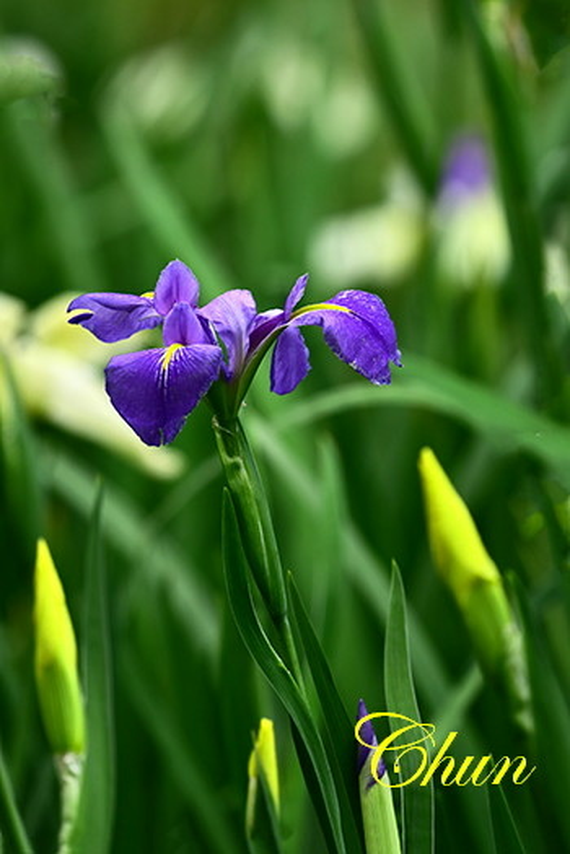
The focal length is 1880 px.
Q1. Tell me how long the tall pointed bud seen at [474, 588] is, end to end. Reply in plain English.
A1. The real-world length of the tall pointed bud seen at [474, 588] comes to approximately 4.7 inches.

Q2. the green flower stem seen at [254, 527] how wide
Reply in plain English.
A2. The true width of the green flower stem seen at [254, 527] is 0.4 inches.

Q3. Estimate the tall pointed bud seen at [474, 588]'s real width, not how big it looks in the image. Reply in plain English.
A3. In reality, the tall pointed bud seen at [474, 588] is 0.8 inches wide.

Q4. Where along the depth axis is the dark green shadowed leaf seen at [411, 710], counting from the camera? Reply in plain English.
A4. Seen from the camera, the dark green shadowed leaf seen at [411, 710] lies at a depth of 26.6 inches.

